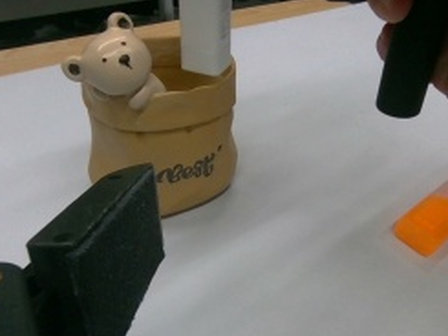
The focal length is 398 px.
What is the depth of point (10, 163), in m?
0.252
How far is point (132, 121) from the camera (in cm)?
18.1
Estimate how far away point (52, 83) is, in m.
0.324
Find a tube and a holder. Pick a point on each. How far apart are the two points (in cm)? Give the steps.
Tube: at (203, 31), depth ≈ 17.8 cm
Holder: at (158, 127), depth ≈ 18.6 cm
Offset in the image plane ≈ 4.7 cm
Depth offset = 18.6 − 17.8 = 0.8 cm
Total distance = √(offset in the image plane² + depth offset²) = √(4.7² + 0.8²) = 4.8 cm
